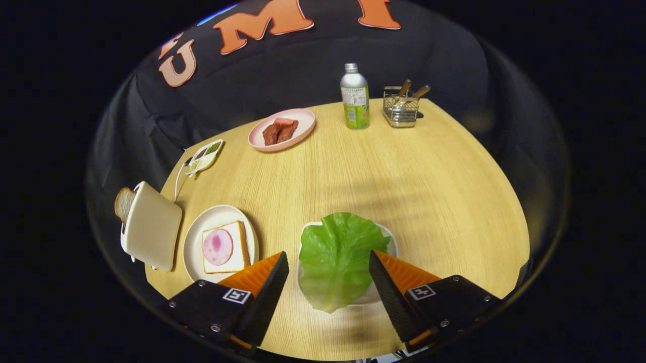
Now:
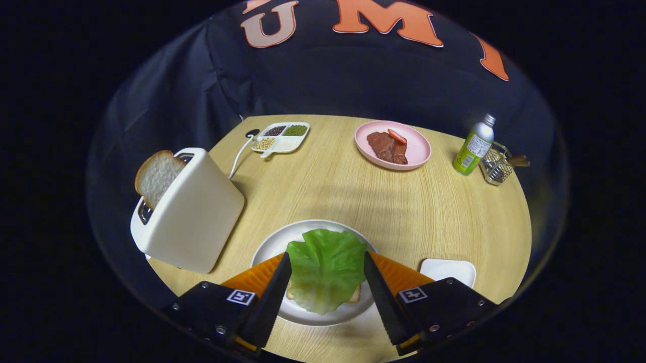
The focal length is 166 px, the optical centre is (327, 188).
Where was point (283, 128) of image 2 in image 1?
[206, 149]
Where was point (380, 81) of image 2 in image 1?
[269, 80]
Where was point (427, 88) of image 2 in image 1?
[312, 68]
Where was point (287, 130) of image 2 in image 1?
[208, 150]
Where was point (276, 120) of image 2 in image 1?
[204, 144]
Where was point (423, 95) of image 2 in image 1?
[310, 76]
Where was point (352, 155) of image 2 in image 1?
[250, 151]
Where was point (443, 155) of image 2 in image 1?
[338, 120]
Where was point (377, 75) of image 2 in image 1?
[265, 76]
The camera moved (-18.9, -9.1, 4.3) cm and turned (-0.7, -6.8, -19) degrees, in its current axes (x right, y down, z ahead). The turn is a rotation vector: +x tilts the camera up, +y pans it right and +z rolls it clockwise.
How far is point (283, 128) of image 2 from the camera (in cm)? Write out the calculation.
Same point in image 1: (206, 149)
Lens distortion: too large to triangulate
Estimated depth ≈ 51.8 cm
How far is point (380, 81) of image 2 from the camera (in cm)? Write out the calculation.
Same point in image 1: (269, 80)
Lens distortion: too large to triangulate
Estimated depth ≈ 45.3 cm
